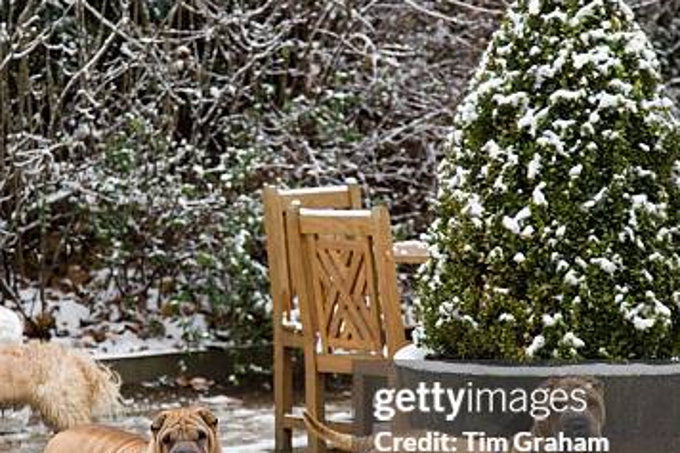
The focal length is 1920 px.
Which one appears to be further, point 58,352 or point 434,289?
point 58,352

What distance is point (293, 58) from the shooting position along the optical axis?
13.0 meters

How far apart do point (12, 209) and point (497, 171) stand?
250 inches

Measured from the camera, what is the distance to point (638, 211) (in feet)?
20.5

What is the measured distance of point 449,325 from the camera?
6307mm

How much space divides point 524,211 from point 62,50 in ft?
22.9

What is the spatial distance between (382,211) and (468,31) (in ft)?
17.5

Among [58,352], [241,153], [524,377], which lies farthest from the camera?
[241,153]

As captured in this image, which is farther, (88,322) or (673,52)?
(673,52)

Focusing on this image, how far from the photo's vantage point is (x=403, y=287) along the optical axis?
1244 centimetres

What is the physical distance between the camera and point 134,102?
40.4 feet

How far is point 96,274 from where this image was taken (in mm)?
12745

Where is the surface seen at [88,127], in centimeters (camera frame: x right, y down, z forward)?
(-157, -62, 1198)

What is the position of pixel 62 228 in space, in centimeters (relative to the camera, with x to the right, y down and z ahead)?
(-182, 1, 1249)

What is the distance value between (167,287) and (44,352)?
4.00 metres

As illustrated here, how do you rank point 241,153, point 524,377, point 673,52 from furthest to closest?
point 673,52 > point 241,153 > point 524,377

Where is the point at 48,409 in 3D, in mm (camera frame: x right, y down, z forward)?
(-1244, 783, 8140)

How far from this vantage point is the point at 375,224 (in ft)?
26.0

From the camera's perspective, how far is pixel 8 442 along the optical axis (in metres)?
9.74

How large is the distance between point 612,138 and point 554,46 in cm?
38

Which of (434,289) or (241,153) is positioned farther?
(241,153)

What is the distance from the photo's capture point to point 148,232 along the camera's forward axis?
476 inches

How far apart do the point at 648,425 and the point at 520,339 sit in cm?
48
